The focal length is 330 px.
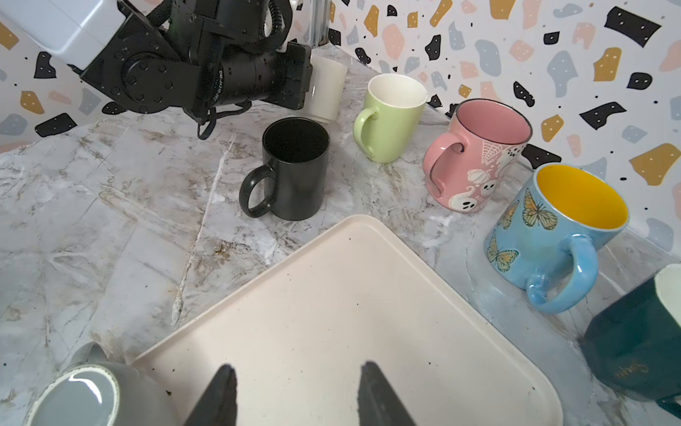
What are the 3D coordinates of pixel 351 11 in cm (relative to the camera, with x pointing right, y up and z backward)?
(2.1, 41.3, -70.5)

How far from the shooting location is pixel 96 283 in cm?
33.4

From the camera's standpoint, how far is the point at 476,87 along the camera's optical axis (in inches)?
23.52

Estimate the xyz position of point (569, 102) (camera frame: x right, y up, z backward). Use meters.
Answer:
(0.326, 0.152, -0.516)

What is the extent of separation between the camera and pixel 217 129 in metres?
0.516

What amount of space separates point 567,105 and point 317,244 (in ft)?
1.368

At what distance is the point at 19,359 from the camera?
0.280 m

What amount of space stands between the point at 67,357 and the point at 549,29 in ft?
2.272

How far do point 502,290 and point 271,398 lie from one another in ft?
0.925

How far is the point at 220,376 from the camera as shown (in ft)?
0.280

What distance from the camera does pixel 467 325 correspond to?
1.234 ft

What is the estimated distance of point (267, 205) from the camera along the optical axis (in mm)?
408

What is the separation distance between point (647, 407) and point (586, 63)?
1.257 feet

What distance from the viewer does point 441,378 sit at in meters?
0.338

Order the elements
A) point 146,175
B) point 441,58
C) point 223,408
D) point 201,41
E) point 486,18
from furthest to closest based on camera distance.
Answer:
1. point 441,58
2. point 486,18
3. point 146,175
4. point 201,41
5. point 223,408

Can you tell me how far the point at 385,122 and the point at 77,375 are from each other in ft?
1.322

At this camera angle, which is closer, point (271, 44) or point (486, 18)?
point (271, 44)

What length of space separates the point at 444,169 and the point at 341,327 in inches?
9.02

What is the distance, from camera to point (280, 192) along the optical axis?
389mm

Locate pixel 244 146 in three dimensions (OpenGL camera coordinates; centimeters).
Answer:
(-15.4, 9.8, -50.0)

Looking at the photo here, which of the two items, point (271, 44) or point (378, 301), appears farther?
point (378, 301)

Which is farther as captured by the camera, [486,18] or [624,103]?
[486,18]

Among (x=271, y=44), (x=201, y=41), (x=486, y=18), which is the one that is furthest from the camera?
(x=486, y=18)
